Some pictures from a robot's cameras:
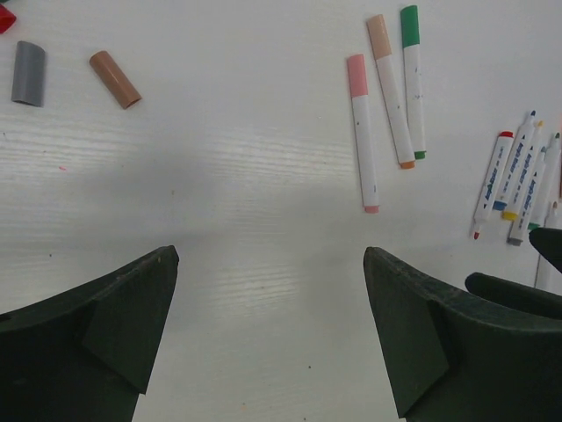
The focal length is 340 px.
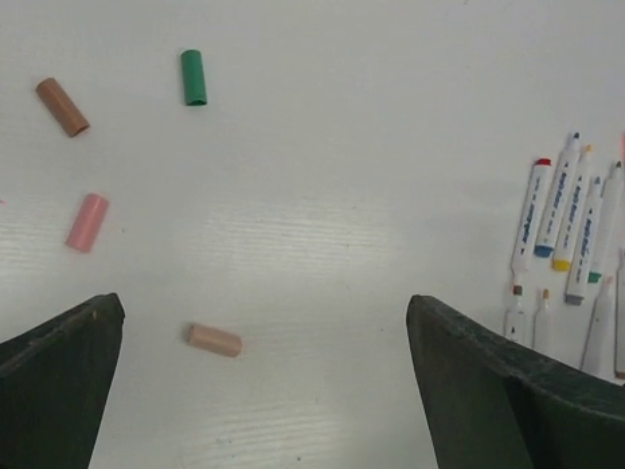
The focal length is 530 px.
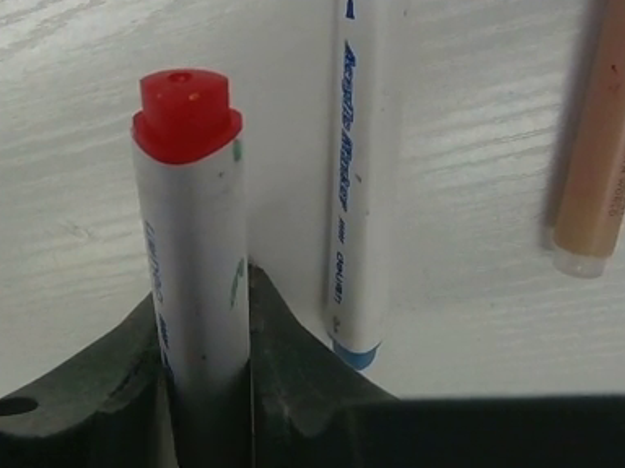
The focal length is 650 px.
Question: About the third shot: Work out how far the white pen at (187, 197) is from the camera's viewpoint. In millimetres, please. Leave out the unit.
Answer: 79

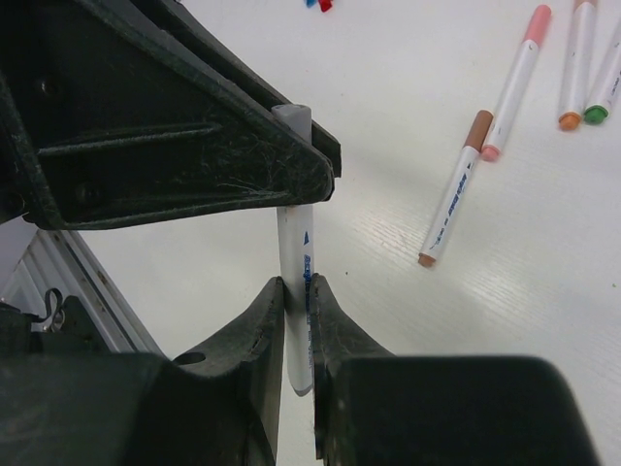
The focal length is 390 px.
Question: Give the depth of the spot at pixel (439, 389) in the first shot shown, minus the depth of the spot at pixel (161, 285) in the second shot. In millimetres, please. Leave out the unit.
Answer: -211

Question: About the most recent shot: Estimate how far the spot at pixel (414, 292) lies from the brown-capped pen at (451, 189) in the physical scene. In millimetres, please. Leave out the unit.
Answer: 79

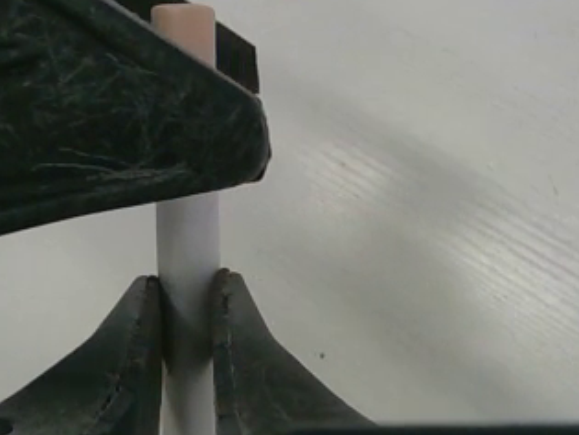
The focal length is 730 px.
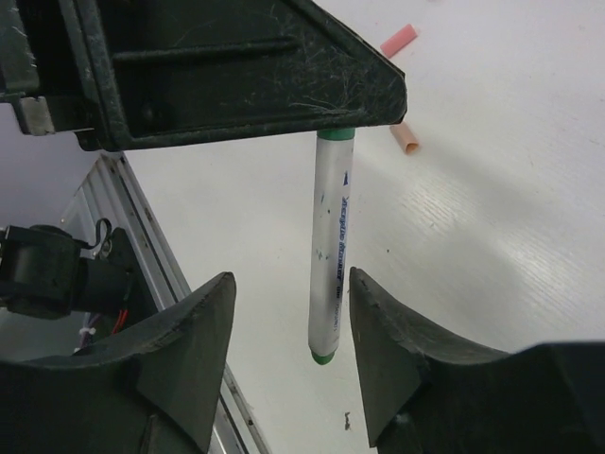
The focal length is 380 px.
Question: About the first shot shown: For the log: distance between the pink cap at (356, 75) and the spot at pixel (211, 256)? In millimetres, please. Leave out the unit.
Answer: 172

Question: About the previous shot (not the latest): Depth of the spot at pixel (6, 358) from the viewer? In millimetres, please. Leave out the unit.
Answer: 365

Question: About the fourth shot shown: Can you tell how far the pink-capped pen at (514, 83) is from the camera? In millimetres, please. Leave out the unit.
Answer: 272

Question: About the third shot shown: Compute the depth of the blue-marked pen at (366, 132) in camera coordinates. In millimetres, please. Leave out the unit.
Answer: 125

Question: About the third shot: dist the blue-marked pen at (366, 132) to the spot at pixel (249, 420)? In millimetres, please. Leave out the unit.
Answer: 57

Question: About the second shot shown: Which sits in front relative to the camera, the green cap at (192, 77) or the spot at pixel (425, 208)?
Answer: green cap at (192, 77)

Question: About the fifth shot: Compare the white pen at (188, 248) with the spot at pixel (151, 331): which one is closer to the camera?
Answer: spot at pixel (151, 331)

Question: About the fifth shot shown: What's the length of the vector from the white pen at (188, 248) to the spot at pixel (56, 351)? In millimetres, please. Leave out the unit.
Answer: 249

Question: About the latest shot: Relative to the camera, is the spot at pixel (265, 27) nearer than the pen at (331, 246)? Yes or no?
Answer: yes

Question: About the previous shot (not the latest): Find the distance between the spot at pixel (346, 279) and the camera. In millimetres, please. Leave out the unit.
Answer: 303

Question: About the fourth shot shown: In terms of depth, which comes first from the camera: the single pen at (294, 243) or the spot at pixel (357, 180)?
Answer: single pen at (294, 243)

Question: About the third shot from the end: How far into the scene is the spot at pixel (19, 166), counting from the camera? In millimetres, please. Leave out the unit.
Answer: 101

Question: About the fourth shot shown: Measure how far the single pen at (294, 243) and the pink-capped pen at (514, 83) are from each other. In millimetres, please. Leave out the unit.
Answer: 233

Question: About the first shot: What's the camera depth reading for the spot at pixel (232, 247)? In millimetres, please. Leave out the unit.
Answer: 239

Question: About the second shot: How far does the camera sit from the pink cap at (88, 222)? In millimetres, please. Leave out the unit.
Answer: 272

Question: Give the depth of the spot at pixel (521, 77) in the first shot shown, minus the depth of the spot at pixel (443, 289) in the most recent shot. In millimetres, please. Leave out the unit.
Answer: 100

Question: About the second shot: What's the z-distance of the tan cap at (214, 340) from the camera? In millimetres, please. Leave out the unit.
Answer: 301

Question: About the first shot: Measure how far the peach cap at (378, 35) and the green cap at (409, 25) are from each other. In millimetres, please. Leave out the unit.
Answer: 33

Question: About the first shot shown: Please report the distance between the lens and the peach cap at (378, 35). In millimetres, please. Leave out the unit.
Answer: 263

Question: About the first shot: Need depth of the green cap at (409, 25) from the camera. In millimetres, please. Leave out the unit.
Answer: 274

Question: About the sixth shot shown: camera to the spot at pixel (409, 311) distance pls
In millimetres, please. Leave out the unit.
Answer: 98

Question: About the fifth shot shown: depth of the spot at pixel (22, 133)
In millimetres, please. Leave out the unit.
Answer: 95

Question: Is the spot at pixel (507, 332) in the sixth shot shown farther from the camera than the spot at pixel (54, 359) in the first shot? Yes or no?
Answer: yes

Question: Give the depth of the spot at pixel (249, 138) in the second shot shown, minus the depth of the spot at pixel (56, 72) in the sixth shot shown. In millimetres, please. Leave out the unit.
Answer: 227

